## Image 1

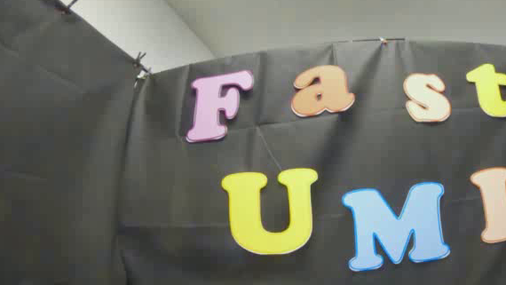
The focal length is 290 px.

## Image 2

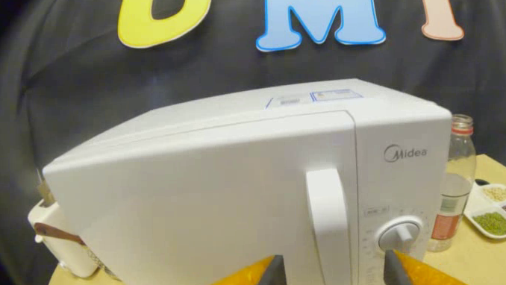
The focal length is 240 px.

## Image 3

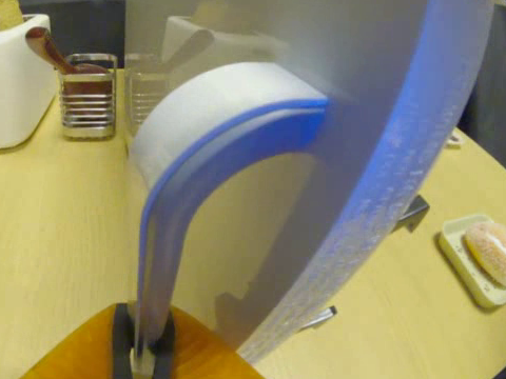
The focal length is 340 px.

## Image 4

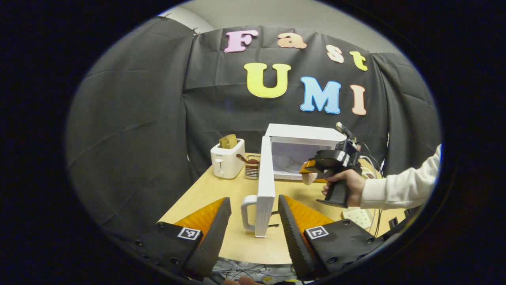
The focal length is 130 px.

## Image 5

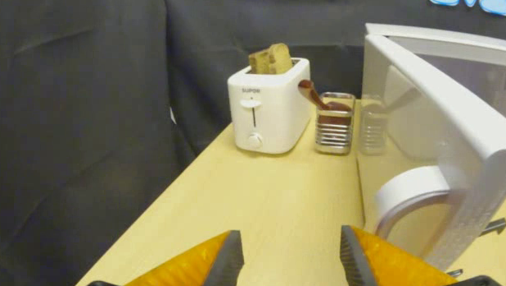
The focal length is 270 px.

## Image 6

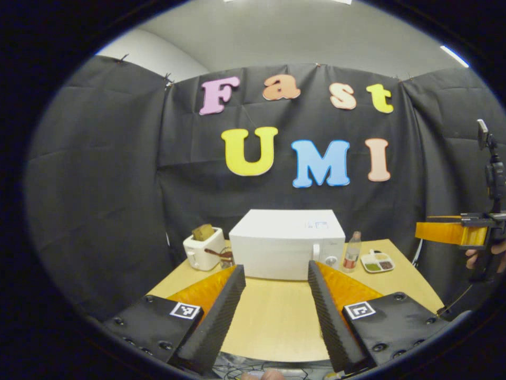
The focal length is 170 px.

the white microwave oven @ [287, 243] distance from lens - 55.8 cm.
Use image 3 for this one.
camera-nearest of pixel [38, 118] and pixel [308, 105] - Pixel [308, 105].
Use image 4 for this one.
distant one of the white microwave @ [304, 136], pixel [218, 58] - Pixel [218, 58].
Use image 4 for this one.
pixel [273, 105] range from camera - 88.1 cm.
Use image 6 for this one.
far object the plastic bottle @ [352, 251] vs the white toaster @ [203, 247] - The white toaster.
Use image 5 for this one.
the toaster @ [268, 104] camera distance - 46.7 cm.
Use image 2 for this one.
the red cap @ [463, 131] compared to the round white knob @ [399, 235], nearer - The round white knob.
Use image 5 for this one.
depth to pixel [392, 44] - 26.0 cm.
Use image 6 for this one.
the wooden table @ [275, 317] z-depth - 40.2 cm.
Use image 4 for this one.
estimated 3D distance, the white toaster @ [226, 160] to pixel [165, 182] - 58.6 cm.
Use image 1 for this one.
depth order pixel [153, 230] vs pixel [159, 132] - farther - Pixel [159, 132].
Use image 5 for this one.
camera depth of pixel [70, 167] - 59.9 cm.
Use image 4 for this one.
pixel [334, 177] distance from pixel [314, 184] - 31.5 cm.
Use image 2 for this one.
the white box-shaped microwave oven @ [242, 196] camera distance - 15.8 cm.
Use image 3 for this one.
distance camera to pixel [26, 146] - 35.9 cm.
